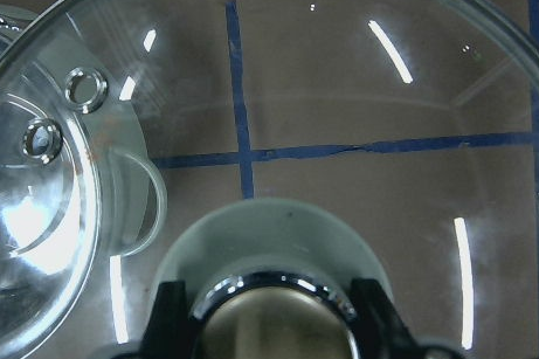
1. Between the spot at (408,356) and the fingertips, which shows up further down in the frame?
the spot at (408,356)
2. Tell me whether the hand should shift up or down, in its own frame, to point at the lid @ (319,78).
up
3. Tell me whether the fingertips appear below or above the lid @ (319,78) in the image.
below
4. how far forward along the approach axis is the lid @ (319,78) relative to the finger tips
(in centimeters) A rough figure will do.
about 29 centimeters
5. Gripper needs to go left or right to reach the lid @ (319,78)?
right
